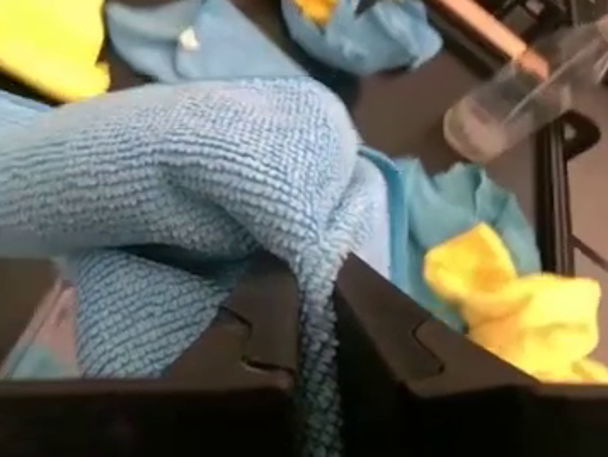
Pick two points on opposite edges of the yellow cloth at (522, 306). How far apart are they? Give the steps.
Real span ≈ 16.6 cm
Endpoints: (426, 255), (594, 345)
Span in the image = √((594 - 426)² + (345 - 255)²) = 191 px
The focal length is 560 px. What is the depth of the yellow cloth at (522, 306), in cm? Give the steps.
Distance from the camera = focal length × real span / span in the image = 560 × 16.6 / 191 = 48.7 cm
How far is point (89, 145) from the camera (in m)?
0.11
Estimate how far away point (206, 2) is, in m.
0.56
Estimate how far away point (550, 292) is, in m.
0.48
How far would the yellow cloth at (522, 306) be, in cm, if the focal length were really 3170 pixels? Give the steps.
Distance from the camera = focal length × real span / span in the image = 3170 × 16.6 / 191 = 275.5 cm
